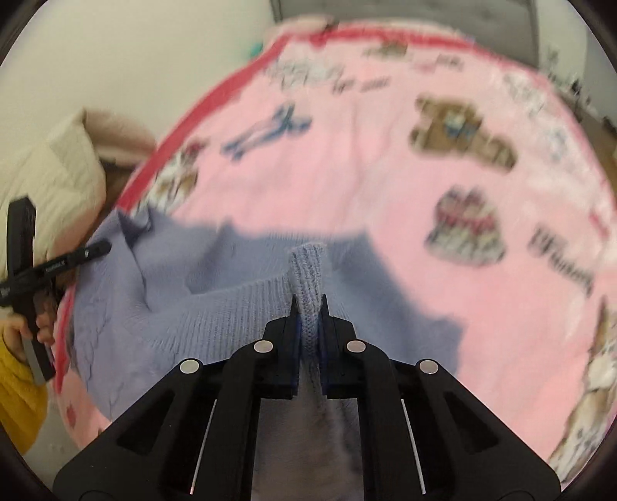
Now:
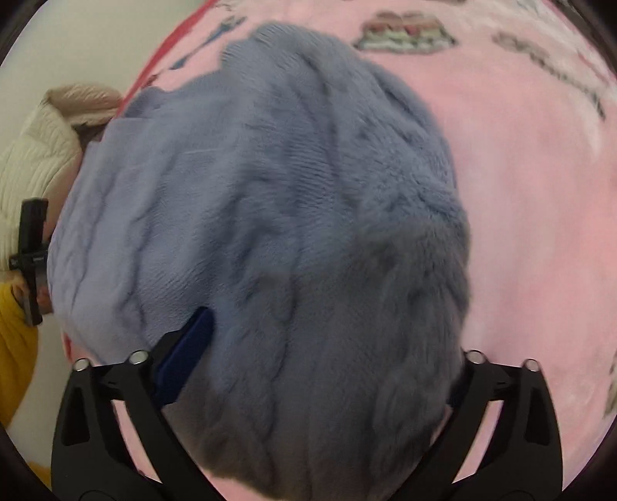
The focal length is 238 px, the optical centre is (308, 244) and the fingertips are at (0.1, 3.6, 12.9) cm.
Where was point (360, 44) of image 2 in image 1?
[429, 242]
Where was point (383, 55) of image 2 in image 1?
[445, 265]
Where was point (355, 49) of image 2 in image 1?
[425, 253]
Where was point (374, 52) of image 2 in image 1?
[439, 260]
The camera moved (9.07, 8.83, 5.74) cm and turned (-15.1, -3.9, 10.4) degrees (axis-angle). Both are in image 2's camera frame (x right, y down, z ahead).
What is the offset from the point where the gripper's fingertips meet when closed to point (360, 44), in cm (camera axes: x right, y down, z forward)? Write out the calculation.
Same point in image 1: (429, 242)
Lens distortion: too large to triangulate
Depth ~ 15.0 cm
Right of the camera ~ 4.6 cm
Down from the camera ~ -17.8 cm
From the fingertips = (right, down, depth) - fingertips = (4.6, -17.8, 15.0) - (0.1, 3.6, 12.9) = (4.5, -21.4, 2.1) cm
Would the fingertips close on that exact spot? no
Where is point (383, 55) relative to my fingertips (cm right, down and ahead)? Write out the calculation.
Same point in image 1: (445, 265)
Lens distortion: too large to triangulate
Depth ~ 13.8 cm
Right of the camera ~ 6.0 cm
Down from the camera ~ -15.2 cm
From the fingertips = (right, down, depth) - fingertips = (6.0, -15.2, 13.8) - (0.1, 3.6, 12.9) = (5.9, -18.8, 0.9) cm
Would the fingertips close on that exact spot? no
